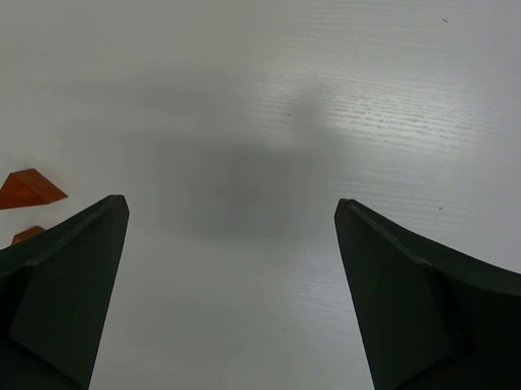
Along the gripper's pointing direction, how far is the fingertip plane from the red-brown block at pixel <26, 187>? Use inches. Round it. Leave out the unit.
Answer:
4
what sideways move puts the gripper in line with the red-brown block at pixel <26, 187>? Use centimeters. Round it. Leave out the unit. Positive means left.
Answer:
17
